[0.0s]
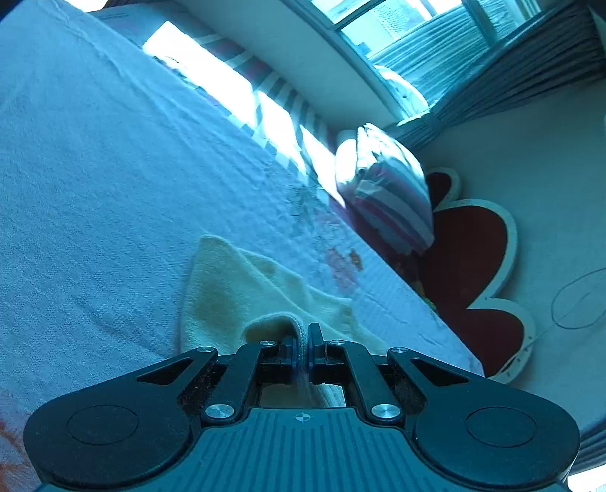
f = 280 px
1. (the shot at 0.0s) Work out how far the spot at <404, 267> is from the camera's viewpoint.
Estimated at 130.8 cm.
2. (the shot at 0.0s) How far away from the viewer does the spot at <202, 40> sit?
90.1 cm from the camera.
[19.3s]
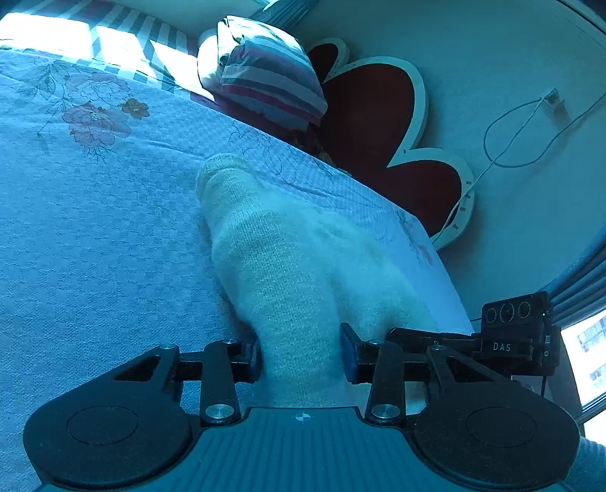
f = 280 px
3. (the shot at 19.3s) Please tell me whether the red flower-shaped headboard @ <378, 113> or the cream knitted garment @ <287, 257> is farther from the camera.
The red flower-shaped headboard is more distant.
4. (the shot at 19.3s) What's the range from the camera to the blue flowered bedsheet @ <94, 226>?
12.4 cm or so.
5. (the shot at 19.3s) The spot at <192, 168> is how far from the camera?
It's 21.1 cm away.
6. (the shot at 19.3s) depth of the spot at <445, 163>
I'd say 92.0 cm.
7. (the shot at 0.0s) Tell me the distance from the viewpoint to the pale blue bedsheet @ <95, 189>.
Its depth is about 11.9 cm.
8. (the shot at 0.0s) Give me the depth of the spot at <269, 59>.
The depth is 125.2 cm.
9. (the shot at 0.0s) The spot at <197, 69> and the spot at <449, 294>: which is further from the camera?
It's the spot at <449, 294>.
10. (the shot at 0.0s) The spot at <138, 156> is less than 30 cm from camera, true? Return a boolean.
true
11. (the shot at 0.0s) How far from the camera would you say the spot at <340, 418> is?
Depth: 6.1 cm.
